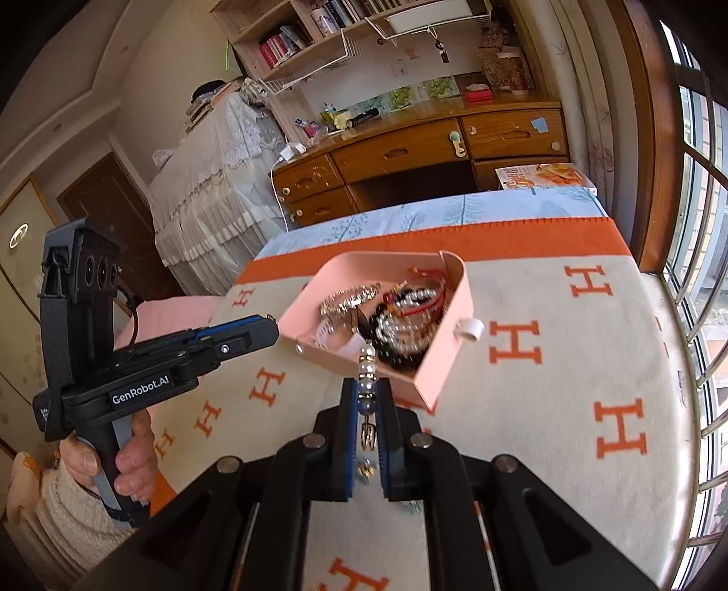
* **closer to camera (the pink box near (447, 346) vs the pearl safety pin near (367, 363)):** pearl safety pin
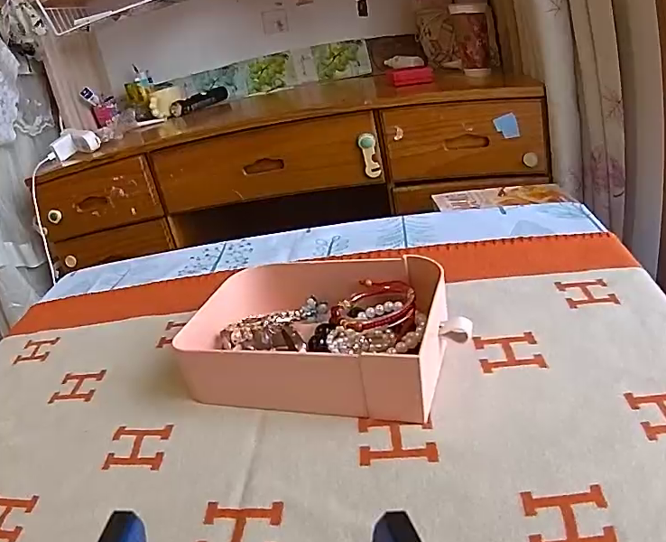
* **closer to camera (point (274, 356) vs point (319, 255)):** point (274, 356)
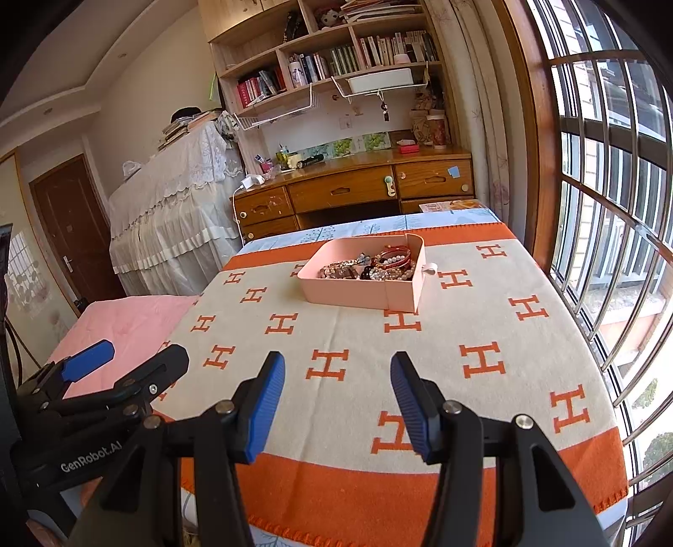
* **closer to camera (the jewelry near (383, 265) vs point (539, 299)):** point (539, 299)
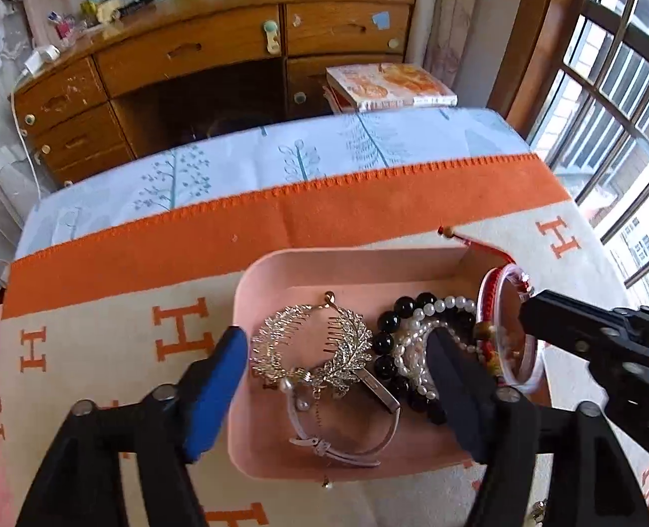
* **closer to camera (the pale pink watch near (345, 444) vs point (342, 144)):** pale pink watch near (345, 444)
